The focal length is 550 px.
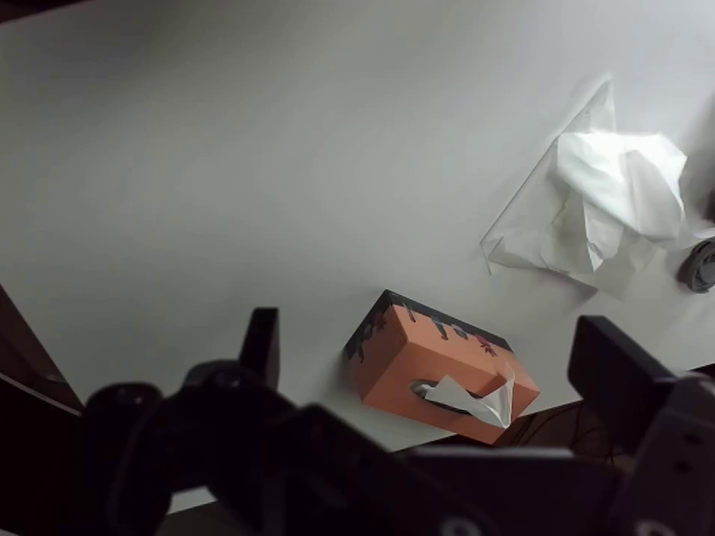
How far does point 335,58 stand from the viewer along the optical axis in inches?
23.94

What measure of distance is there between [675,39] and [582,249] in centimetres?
27.1

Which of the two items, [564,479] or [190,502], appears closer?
[564,479]

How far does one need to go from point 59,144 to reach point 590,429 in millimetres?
2123

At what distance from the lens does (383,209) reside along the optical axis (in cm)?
72.4

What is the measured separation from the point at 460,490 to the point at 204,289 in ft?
2.250

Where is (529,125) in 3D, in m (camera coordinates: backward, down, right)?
(-0.701, -0.179, 0.214)

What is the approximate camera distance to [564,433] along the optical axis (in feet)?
7.044

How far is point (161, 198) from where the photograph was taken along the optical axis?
2.144ft

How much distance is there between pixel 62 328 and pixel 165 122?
0.330m

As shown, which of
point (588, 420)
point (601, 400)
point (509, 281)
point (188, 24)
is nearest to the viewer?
point (601, 400)

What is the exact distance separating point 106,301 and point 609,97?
696 millimetres

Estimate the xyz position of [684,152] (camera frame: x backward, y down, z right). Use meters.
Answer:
(-0.771, -0.156, 0.443)

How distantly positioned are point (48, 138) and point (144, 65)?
13.8cm

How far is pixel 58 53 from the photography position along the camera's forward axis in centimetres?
54.9

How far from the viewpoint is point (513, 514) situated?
0.276ft

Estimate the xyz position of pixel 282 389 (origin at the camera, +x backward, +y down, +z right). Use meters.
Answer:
(-0.861, 0.194, -0.120)

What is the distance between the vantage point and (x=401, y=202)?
2.374 ft

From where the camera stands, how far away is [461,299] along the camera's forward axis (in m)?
0.833

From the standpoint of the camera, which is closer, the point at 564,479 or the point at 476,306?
the point at 564,479

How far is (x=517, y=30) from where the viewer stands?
63.5 centimetres

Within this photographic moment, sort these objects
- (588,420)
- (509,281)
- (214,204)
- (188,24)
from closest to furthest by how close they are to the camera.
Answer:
1. (188,24)
2. (214,204)
3. (509,281)
4. (588,420)

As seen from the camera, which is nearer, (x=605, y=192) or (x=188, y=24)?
(x=188, y=24)
